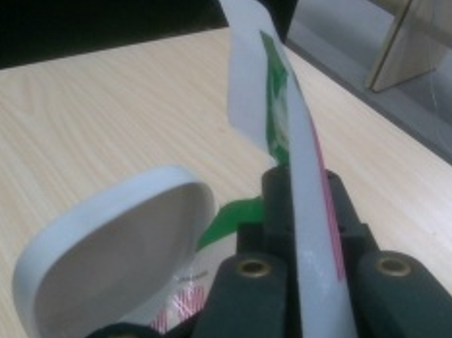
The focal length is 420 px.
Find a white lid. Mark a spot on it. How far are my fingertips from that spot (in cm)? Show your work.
Where the fingertips would meet: pixel (290, 194), depth ≈ 11.2 cm
White lid: pixel (109, 261), depth ≈ 13.8 cm
Forward = object depth − fingertip depth = 13.8 − 11.2 = 2.6 cm
Right of the fingertips ≈ -5.7 cm
Down from the fingertips ≈ 2.4 cm
Distance = √(forward² + right² + down²) = √(2.6² + (-5.7)² + 2.4²) = 6.7 cm
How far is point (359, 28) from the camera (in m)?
2.246
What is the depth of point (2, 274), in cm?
28.9
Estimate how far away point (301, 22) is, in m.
2.180
